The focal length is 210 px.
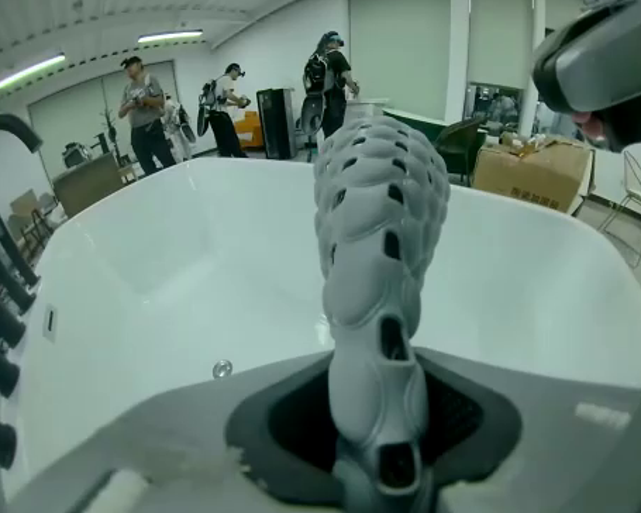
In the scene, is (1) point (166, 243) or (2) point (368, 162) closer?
(2) point (368, 162)

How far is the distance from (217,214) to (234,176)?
0.289 meters

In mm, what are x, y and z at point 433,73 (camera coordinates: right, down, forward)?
(1346, -2370, 1922)

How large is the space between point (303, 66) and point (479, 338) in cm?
422.8

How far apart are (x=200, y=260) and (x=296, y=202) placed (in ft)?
2.227

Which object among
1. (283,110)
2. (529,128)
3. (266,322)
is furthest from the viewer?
(283,110)

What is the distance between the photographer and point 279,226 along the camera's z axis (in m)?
0.704

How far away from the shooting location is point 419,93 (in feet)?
7.199

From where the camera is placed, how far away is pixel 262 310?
0.752m

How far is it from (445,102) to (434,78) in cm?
35.7

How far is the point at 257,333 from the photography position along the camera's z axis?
0.685m

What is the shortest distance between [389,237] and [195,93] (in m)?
6.424

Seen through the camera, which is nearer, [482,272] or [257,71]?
[482,272]

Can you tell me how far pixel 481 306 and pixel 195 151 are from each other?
6.337m

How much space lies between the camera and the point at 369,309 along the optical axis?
85mm

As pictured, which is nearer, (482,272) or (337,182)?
(337,182)

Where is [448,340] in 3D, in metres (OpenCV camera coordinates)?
(0.328, 0.230, 0.479)

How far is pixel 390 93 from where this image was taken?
7.942 feet

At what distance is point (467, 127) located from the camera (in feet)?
3.971

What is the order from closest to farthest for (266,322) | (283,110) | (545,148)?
(266,322), (545,148), (283,110)

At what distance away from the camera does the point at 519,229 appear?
0.271 metres

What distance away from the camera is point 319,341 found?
0.631 meters

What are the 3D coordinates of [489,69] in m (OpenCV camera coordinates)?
(1.873, -2.216, 1.448)
